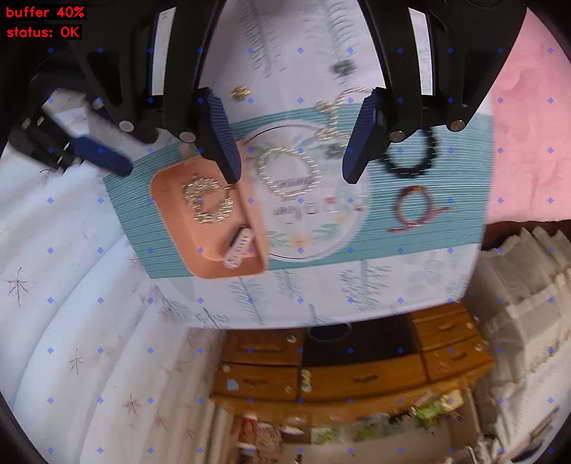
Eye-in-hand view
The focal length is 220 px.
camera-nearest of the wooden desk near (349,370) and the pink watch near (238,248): pink watch
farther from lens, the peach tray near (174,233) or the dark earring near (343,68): peach tray
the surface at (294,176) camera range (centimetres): 27.2
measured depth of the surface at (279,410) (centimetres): 65.3
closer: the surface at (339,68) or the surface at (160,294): surface at (339,68)
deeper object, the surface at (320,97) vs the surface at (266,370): surface at (266,370)
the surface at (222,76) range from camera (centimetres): 20.4
